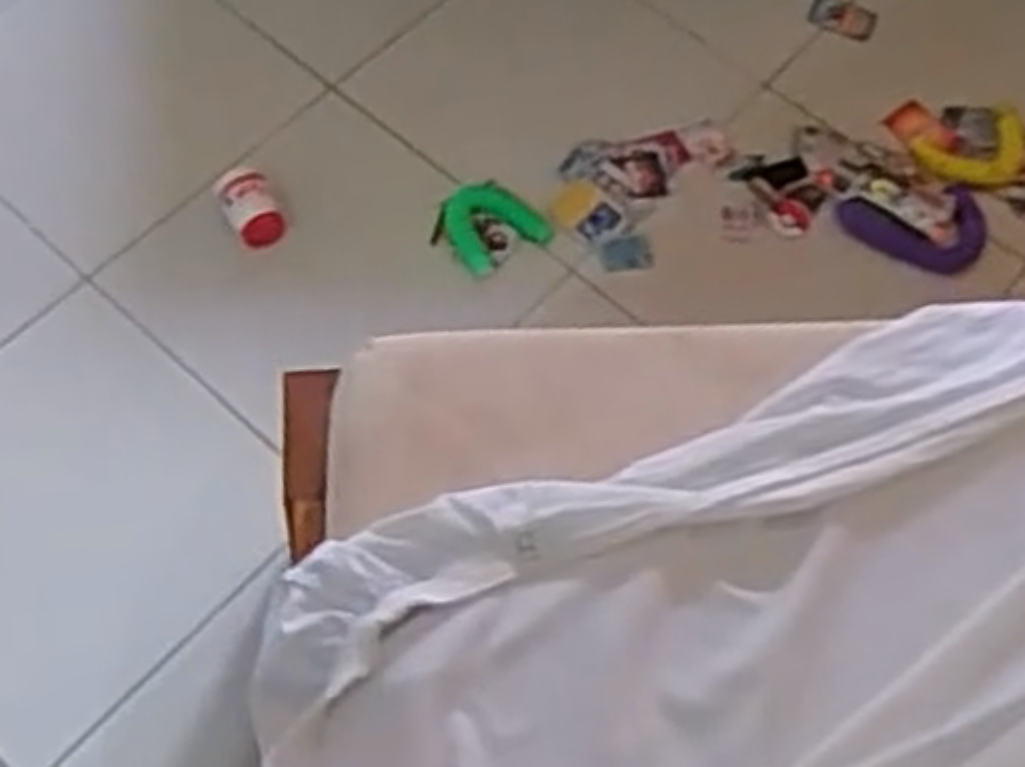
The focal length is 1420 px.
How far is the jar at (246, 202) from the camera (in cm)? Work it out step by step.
Opposite edges: (231, 169), (270, 246)
True size ≈ 10.2 cm
Size in pixels = sqrt((270 - 231)^2 + (246 - 169)^2) = 86 px
Distance = focal length * true size / size in pixels = 1420 * 10.2 / 86 = 168.4 cm
